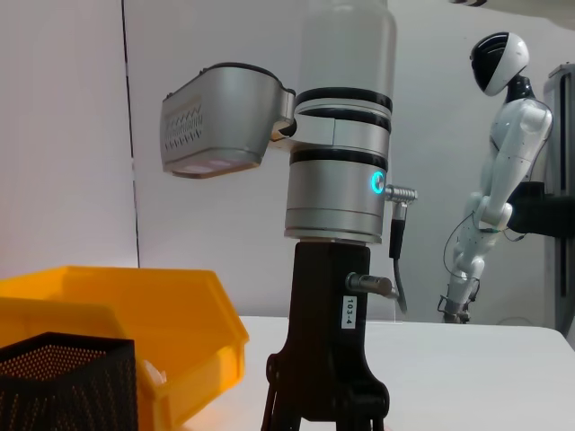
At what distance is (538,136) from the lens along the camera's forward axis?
171.0 cm

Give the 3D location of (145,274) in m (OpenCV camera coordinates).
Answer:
(-0.133, 0.055, 0.535)

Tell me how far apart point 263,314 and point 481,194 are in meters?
1.307

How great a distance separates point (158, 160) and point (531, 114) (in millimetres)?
1307

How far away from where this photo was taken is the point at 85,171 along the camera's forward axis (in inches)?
29.51

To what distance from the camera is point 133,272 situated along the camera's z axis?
541 mm

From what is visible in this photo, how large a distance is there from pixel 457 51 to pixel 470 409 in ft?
7.385

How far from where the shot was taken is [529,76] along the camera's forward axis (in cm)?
238.1

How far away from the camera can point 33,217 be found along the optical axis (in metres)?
0.650

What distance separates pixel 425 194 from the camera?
2519 mm

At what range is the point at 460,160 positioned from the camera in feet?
8.144

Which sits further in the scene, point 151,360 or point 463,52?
point 463,52

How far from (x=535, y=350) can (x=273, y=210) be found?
39.7 cm

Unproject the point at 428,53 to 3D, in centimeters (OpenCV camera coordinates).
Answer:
(65.7, -73.7, 246.6)

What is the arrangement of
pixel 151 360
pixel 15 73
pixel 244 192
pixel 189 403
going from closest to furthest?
1. pixel 189 403
2. pixel 151 360
3. pixel 15 73
4. pixel 244 192

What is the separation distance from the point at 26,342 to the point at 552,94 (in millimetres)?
1892

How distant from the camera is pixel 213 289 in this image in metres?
0.503

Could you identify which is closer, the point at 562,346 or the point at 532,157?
the point at 562,346

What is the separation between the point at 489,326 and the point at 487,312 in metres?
1.857

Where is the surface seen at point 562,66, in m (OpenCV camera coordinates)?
(0.913, -0.490, 1.791)

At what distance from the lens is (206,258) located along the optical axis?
2.809 ft

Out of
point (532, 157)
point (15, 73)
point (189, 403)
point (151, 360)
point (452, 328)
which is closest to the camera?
point (189, 403)

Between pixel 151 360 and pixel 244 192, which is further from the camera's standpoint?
pixel 244 192
